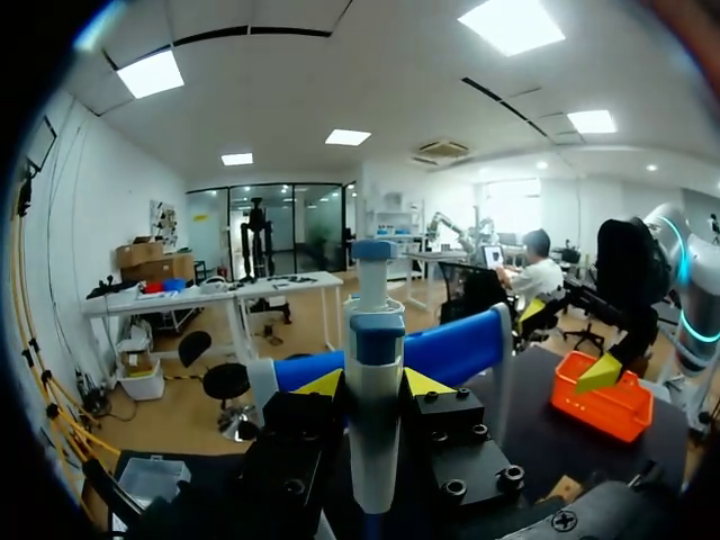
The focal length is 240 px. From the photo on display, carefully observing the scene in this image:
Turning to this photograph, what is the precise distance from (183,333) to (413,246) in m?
4.43

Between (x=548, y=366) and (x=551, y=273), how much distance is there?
1.20 m

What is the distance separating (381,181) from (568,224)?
411.9 centimetres

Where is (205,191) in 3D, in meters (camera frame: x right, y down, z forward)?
(-3.902, -2.110, 4.342)

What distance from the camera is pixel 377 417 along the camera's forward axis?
0.09 m

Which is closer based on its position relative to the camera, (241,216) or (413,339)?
(413,339)

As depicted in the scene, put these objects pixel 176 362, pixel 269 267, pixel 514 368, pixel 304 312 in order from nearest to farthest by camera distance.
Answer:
pixel 514 368
pixel 176 362
pixel 269 267
pixel 304 312

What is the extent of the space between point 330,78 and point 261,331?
283.7 centimetres

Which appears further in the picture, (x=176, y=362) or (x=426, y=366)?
(x=176, y=362)

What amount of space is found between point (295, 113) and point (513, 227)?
5285 millimetres

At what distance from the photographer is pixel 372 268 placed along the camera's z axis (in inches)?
3.59

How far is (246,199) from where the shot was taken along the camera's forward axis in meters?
4.82

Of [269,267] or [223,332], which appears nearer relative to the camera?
[223,332]

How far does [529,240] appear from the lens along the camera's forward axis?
58.73 inches

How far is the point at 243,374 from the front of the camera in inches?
46.13

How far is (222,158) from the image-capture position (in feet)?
10.80

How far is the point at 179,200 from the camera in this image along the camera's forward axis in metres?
3.63

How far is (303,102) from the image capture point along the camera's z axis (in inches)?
80.73

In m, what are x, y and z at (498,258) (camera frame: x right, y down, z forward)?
(1.260, -0.229, 2.119)

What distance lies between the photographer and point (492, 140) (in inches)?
113.64

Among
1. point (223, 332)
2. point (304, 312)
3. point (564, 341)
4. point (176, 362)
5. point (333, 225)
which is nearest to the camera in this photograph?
point (176, 362)

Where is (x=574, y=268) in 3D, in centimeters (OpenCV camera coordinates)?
(261.0, -16.8, 225.0)

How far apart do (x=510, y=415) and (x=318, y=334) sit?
2.35 metres
